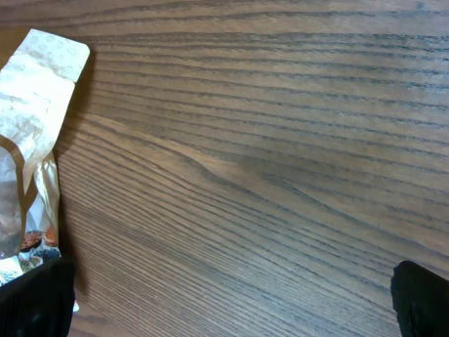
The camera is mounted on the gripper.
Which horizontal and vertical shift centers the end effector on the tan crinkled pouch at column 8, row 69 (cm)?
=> left: 15.2 centimetres and up: 4.0 centimetres
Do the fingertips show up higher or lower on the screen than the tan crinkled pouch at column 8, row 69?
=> lower
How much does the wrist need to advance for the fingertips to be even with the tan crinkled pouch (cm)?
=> about 13.6 centimetres
